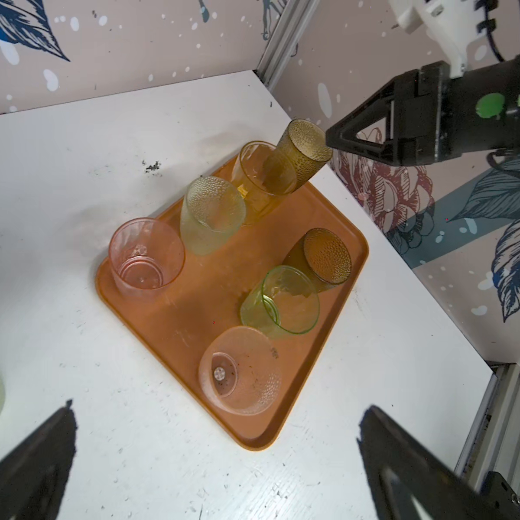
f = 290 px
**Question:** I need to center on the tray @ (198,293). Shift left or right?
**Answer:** left

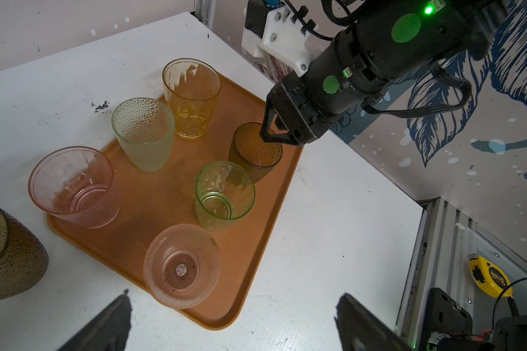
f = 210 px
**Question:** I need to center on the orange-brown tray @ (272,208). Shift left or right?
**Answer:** right

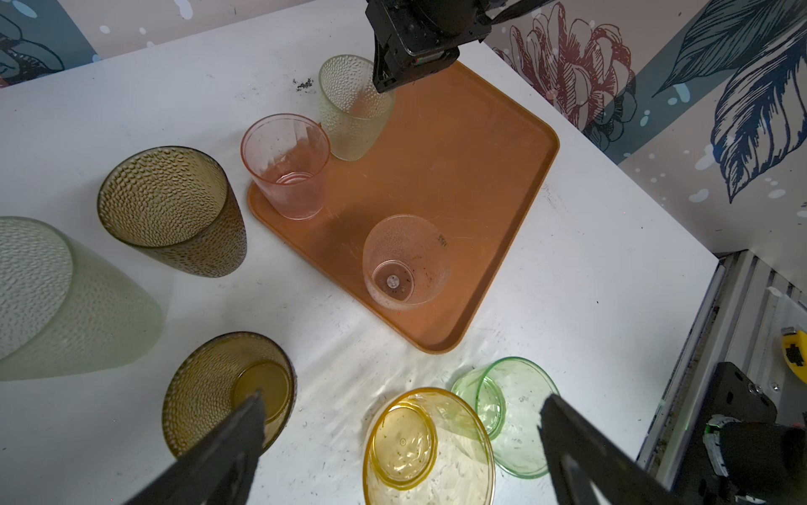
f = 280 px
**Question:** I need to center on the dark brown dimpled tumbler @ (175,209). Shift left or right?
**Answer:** left

